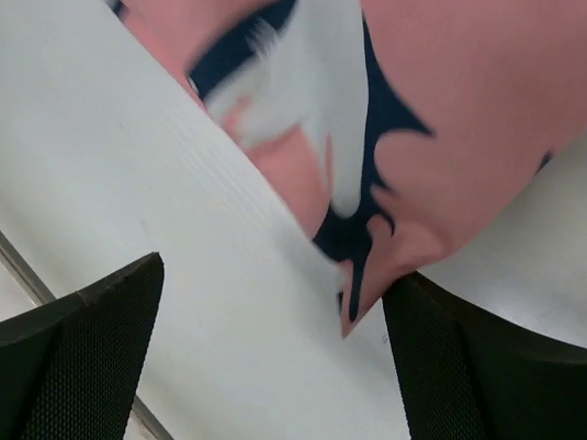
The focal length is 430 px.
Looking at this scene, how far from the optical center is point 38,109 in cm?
26.8

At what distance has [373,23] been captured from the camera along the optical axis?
0.430 ft

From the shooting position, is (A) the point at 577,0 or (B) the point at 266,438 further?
(B) the point at 266,438

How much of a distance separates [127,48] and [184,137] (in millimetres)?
56

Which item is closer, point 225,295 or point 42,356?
point 42,356

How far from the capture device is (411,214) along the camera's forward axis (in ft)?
0.465

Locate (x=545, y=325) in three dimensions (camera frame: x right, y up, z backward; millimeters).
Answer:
(98, -41, -169)

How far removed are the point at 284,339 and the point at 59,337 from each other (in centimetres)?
16.1

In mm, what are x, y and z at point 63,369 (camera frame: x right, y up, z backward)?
(-46, -29, -84)

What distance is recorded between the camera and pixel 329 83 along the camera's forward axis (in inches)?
5.79

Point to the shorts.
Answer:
(365,267)

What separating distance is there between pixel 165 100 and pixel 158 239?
82 millimetres

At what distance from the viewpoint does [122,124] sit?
0.239 m

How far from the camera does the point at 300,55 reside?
0.496ft

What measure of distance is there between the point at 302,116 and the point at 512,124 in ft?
0.230

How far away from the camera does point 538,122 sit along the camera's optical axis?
12.3 centimetres

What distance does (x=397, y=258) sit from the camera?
0.138 m
